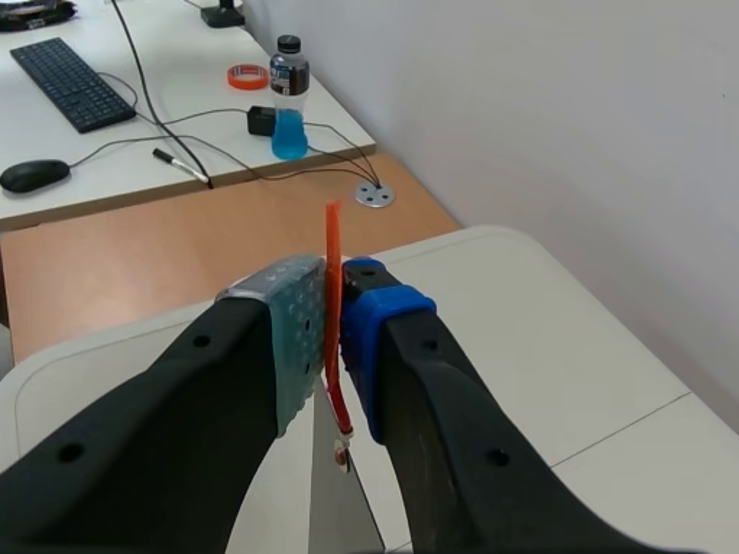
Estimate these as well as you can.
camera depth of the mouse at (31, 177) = 92.7 cm
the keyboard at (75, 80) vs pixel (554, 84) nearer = Pixel (554, 84)
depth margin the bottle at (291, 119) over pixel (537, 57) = 30.9 cm
